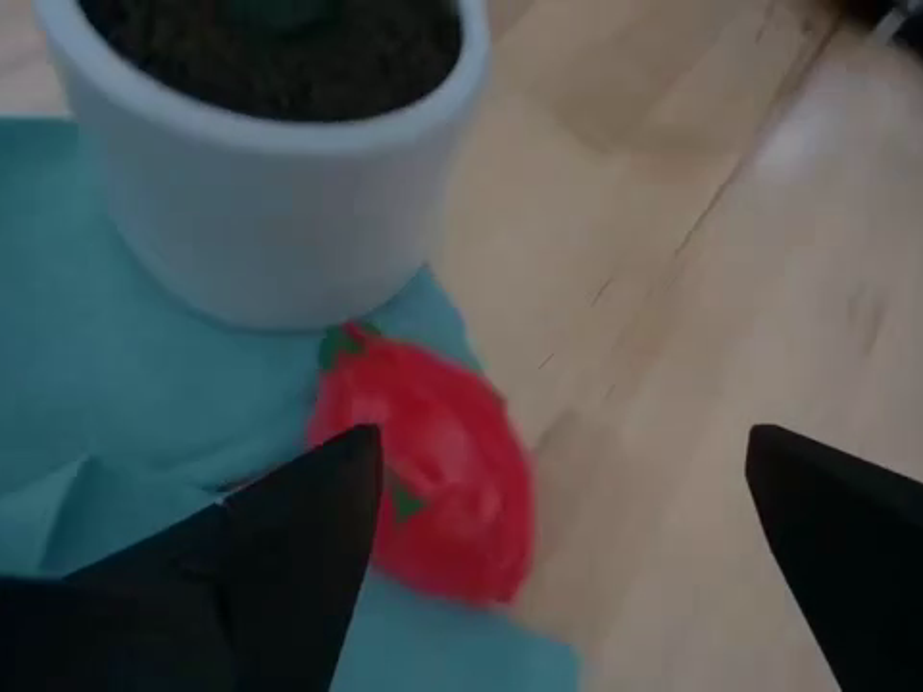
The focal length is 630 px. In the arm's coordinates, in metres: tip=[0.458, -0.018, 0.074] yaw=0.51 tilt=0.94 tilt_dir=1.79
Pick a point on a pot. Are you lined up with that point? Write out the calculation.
Pot: pixel (260, 162)
Where the gripper would land, going straight down: (503, 512)
Offset right in the picture ≈ -0.062 m
Offset up in the picture ≈ 0.052 m
Picture right, in the arm's axes = (cos(yaw), sin(yaw)) = (cos(0.51), sin(0.51)) = (0.873, 0.488)
Picture up, in the arm's axes = (-sin(yaw), cos(yaw)) = (-0.488, 0.873)
Move = offset right * picture right + offset up * picture up = -0.062 * (0.873, 0.488) + 0.052 * (-0.488, 0.873) = (-0.080, 0.015) m
New position = tip + move = (0.458, -0.018) + (-0.080, 0.015) = (0.378, -0.003) m
Distance to move = sqrt((-0.080)^2 + 0.015^2) = 0.081 m
Lined up (within 0.02 m)? 0.081 >= 0.02, so no
